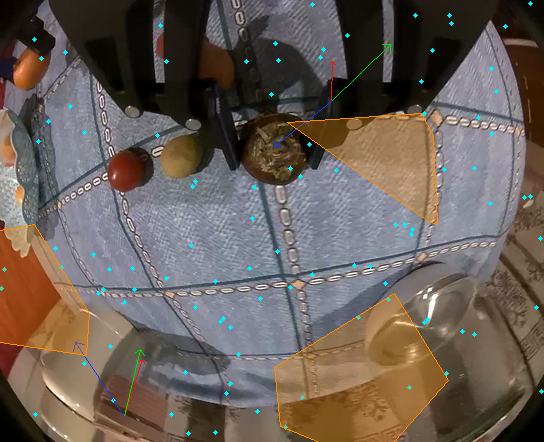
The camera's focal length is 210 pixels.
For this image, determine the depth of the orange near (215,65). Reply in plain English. Along the camera's viewing axis, the orange near (215,65) is 8.5 cm out.
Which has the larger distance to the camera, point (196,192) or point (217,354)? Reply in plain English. Comparing point (217,354) and point (196,192), the more distant object is point (217,354).
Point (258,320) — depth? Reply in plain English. The photo places point (258,320) at a depth of 19.4 cm.
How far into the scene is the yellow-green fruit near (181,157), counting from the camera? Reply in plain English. In camera coordinates, the yellow-green fruit near (181,157) has a depth of 11.2 cm.
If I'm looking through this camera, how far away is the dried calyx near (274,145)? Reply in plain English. The dried calyx near (274,145) is at a depth of 10.5 cm.
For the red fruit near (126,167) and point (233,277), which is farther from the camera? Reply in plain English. From the camera's viewpoint, the farther of the red fruit near (126,167) and point (233,277) is point (233,277).
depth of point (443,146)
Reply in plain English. The distance from the camera to point (443,146) is 11.5 cm.
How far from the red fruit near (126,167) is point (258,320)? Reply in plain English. Straight-line distance, point (258,320) to the red fruit near (126,167): 18.1 cm.
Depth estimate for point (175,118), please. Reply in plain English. Relative to the camera, point (175,118) sits at a depth of 7.2 cm.
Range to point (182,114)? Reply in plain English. The distance from the camera to point (182,114) is 7.0 cm.
